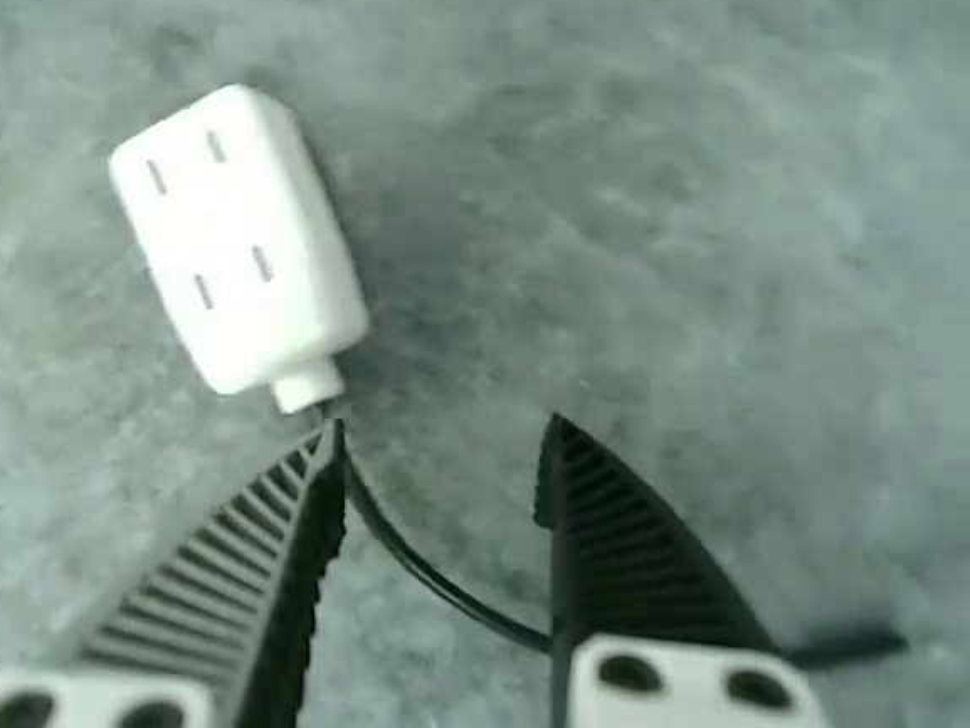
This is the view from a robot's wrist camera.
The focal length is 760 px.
### narrower than 0.6 inches, the white connector located at (224,199)?
no

### What does the white connector located at (224,199) measure lengthwise?
It comes to about 2 inches.

### the depth at the white connector located at (224,199)?
Depth: 5 inches.

